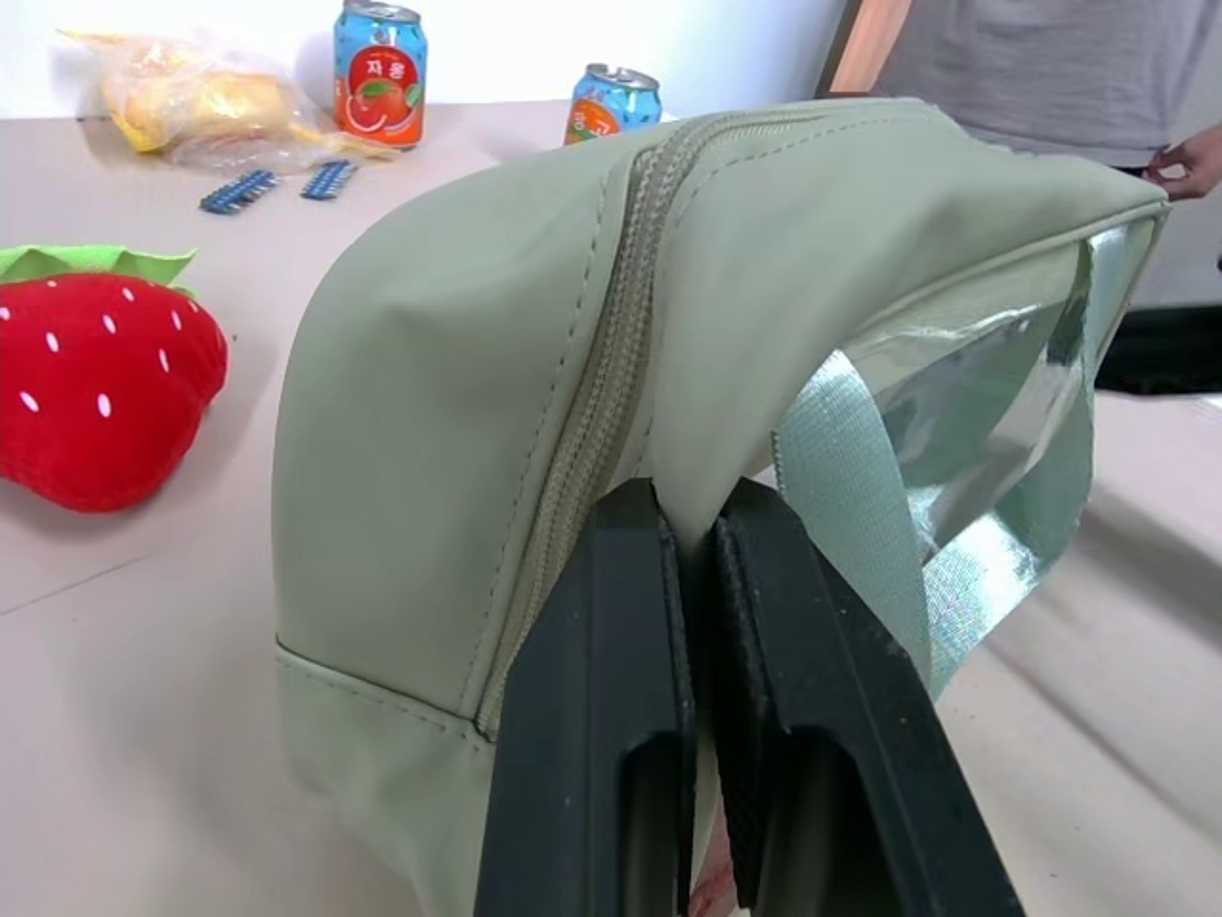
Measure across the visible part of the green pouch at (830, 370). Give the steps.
Physical size: about 19.1 cm
Endpoints: (280, 634), (1165, 211)
Apparent size = sqrt((1165 - 280)^2 + (634 - 211)^2) = 981 px
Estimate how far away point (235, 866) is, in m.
0.17
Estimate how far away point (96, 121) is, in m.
0.47
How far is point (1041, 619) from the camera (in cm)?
31.0
